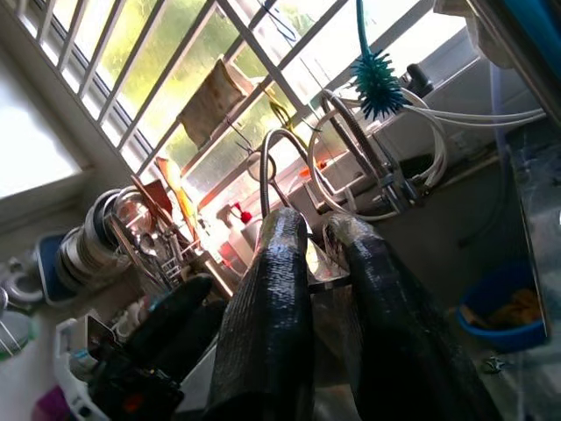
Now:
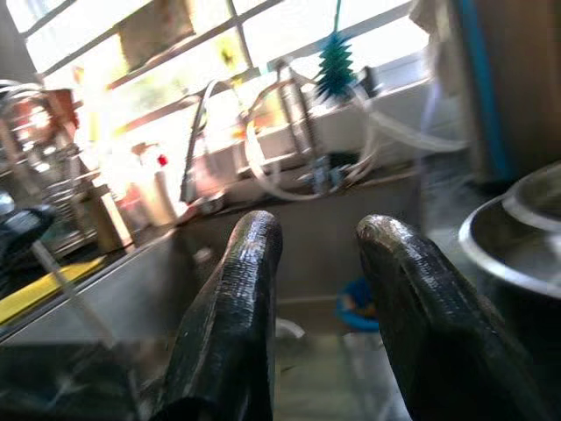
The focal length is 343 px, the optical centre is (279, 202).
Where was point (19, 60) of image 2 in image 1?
[119, 169]
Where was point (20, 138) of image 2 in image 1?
[132, 231]
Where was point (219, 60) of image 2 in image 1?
[269, 112]
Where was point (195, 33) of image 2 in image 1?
[244, 96]
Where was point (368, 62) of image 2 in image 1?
[411, 62]
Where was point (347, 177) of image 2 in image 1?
[425, 183]
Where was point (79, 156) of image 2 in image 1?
[179, 232]
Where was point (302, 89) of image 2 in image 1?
[352, 113]
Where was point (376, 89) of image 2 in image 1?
[427, 85]
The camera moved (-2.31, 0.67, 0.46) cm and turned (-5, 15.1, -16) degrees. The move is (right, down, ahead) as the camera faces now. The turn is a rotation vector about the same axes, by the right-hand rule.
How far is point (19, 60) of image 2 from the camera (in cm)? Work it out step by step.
Same point in image 1: (119, 169)
Lens distortion: small
Without the rotation = (119, 169) rotated by (5, -15.1, 16) degrees = (11, 64)
Shift in x = 11 − 19 = -8 px, too small to triangulate
Estimated depth ≈ 92.3 cm
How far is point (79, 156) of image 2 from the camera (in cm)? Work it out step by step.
Same point in image 1: (179, 232)
Lens distortion: small
Without the rotation = (179, 232) rotated by (5, -15.1, 16) degrees = (70, 158)
Shift in x = 70 − 79 = -9 px, too small to triangulate
Estimated depth ≈ 82.3 cm
